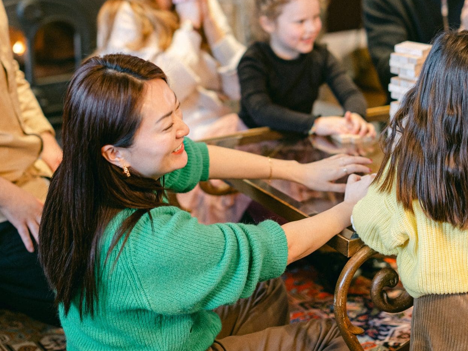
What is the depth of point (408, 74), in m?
2.525
